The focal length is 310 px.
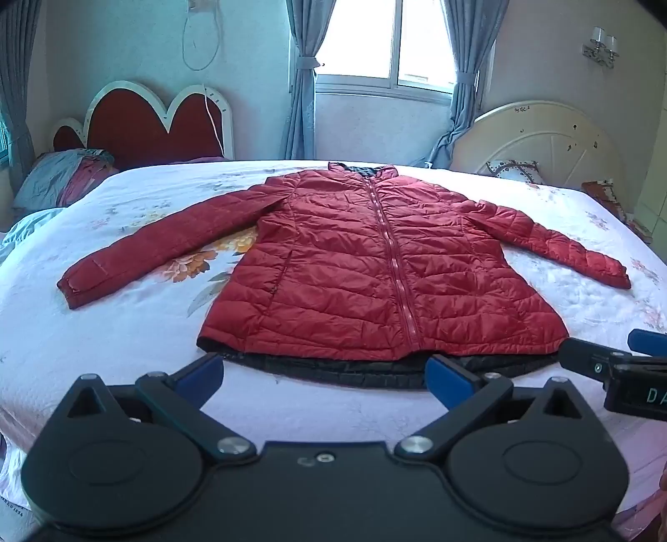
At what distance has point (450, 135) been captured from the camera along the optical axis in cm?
153.5

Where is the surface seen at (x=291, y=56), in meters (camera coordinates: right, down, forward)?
(-0.182, -1.191, 1.309)

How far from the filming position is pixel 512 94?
1.38 metres

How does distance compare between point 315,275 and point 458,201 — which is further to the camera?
point 458,201

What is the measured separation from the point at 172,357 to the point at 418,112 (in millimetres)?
1772

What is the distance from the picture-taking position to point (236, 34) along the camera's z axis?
1231 mm

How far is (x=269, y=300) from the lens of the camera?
0.38 metres

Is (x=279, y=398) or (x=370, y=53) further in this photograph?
(x=370, y=53)

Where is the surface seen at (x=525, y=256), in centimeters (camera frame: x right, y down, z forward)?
(40.7, -5.7, 54.4)

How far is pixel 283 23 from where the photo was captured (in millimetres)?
1208

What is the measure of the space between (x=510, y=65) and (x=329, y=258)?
6.072 ft

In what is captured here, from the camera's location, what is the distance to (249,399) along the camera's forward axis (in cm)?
27.9

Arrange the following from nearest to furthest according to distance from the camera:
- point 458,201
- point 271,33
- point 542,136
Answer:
point 458,201 < point 271,33 < point 542,136

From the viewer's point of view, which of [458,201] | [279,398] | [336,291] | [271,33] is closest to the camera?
[279,398]

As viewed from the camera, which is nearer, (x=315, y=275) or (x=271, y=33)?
(x=315, y=275)

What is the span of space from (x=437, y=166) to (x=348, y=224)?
4.468 ft

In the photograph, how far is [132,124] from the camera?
143.9 cm

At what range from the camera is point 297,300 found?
0.38 meters

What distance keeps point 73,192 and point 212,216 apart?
1.34 meters

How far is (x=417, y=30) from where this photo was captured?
1.25 metres

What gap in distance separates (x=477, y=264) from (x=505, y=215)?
265 mm

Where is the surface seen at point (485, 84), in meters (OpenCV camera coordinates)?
(0.935, -1.175, 1.372)

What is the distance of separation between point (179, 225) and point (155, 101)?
1484 mm
